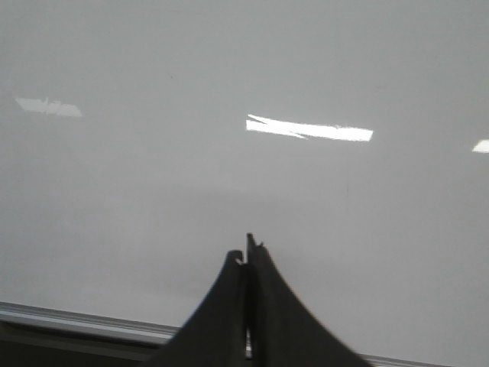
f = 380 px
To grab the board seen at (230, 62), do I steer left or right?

Easy: left.

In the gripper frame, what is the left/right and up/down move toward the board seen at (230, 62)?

The gripper should go 0.6 in to the left and 1.8 in up.

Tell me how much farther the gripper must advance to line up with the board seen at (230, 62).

10.5 in more.

